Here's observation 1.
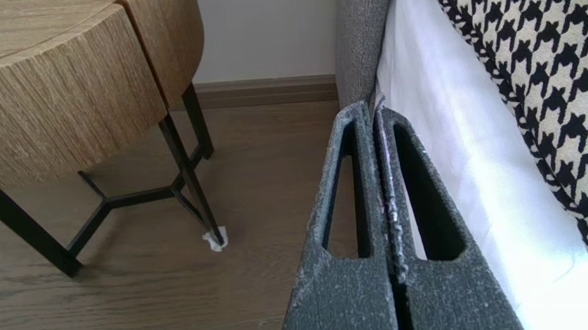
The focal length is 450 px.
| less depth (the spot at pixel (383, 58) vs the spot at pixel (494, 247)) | The spot at pixel (494, 247). |
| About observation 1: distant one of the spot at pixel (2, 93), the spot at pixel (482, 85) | The spot at pixel (2, 93). |
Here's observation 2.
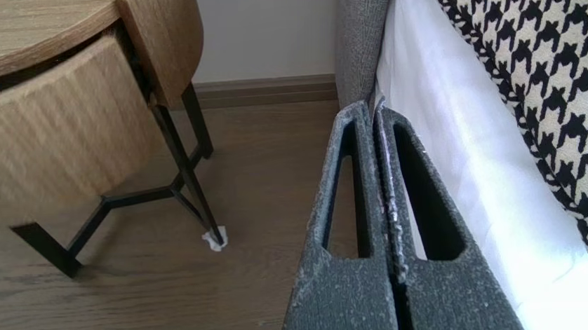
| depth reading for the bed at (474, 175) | 10 in. |
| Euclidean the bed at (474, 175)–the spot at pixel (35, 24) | 14 in. |
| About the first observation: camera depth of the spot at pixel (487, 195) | 10 in. |
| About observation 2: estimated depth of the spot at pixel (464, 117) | 11 in. |
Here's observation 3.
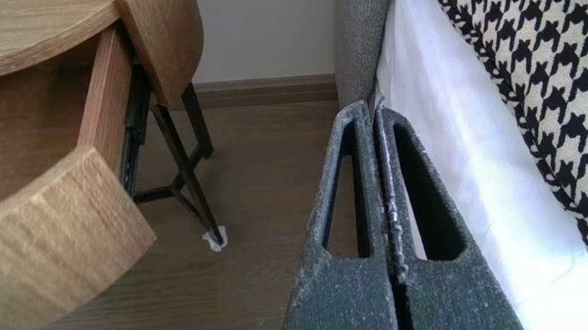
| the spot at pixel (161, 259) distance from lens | 34 in. |
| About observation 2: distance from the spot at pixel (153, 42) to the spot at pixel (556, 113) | 14 in. |
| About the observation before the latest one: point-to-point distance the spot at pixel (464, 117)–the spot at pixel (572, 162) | 4 in. |
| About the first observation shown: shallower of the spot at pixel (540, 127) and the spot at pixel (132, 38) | The spot at pixel (540, 127). |
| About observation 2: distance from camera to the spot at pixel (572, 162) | 7 in. |
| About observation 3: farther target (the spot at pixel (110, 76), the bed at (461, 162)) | The spot at pixel (110, 76). |
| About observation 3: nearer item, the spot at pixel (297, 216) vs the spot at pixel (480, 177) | The spot at pixel (480, 177). |
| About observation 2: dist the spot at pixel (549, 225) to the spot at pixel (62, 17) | 15 in. |
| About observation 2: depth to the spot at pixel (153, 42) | 17 in. |
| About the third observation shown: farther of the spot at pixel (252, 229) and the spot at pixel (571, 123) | The spot at pixel (252, 229). |
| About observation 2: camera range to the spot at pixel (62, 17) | 15 in. |
